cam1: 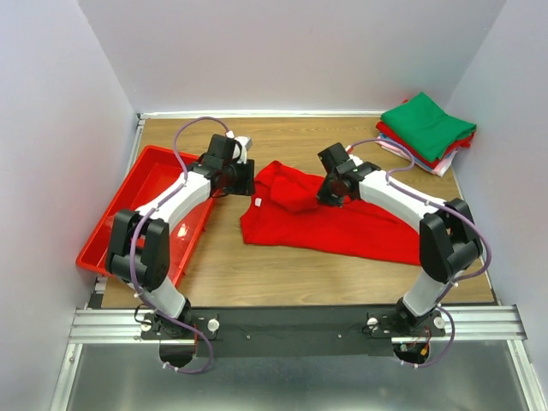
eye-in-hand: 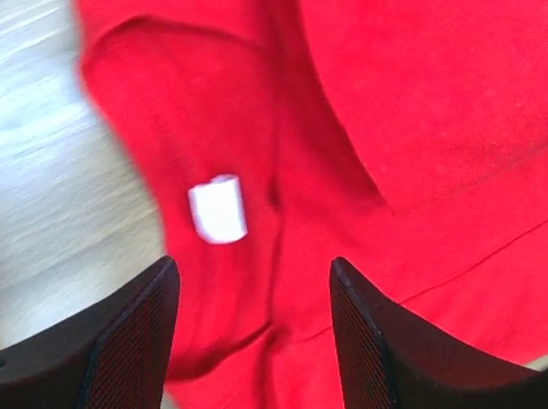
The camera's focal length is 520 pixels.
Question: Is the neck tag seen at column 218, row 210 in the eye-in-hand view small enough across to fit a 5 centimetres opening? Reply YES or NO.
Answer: YES

